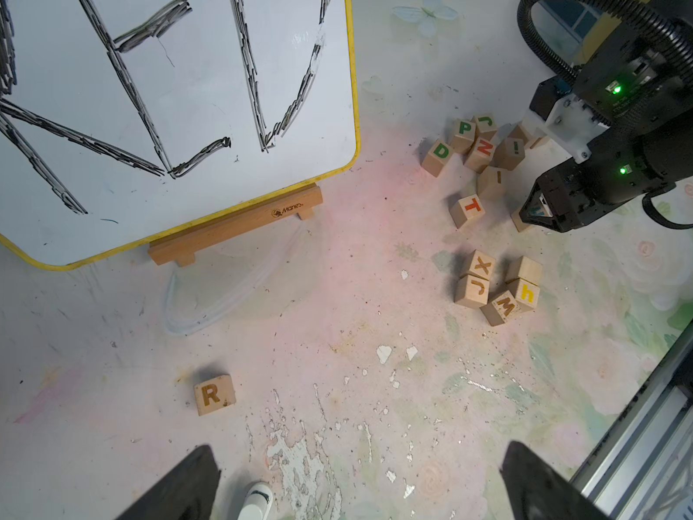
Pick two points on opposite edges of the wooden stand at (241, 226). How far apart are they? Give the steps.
Physical size ≈ 18.6 cm
Edges: (152, 259), (322, 198)
Size in the image = sqrt((322 - 152)^2 + (259 - 198)^2) = 181 px
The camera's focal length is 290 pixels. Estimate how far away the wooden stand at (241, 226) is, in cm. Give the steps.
Depth = focal length * physical size / size in the image = 290 * 18.6 / 181 = 29.8 cm
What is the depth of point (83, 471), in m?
0.296
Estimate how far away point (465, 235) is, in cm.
40.8
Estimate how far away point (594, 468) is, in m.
0.354
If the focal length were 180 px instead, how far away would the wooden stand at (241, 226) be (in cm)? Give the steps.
Depth = focal length * physical size / size in the image = 180 * 18.6 / 181 = 18.5 cm
